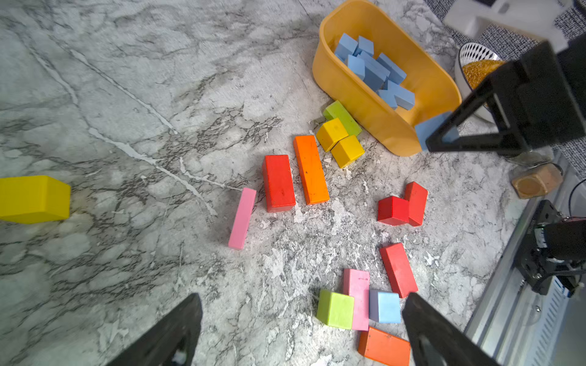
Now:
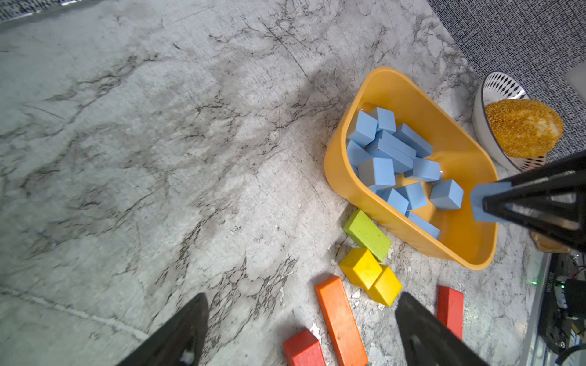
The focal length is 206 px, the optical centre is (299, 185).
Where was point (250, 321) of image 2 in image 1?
[239, 143]
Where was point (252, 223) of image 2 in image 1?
[251, 87]
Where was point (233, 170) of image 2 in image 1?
[243, 52]
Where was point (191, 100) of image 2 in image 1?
[223, 7]
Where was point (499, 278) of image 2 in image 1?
[472, 203]
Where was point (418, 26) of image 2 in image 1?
[408, 7]
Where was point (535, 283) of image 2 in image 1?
[514, 223]
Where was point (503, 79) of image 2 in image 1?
[484, 52]
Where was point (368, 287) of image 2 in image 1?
[334, 142]
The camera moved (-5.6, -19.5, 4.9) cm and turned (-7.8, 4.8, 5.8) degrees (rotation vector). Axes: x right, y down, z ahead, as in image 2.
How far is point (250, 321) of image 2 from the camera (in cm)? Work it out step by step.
Match in image 1: (239, 143)
Lens distortion: small, but non-square pixels can throw off triangulation
Depth ≈ 19.3 cm
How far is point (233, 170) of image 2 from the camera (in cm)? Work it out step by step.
Match in image 1: (243, 52)
Lens distortion: small, but non-square pixels can throw off triangulation
Depth ≈ 21.4 cm
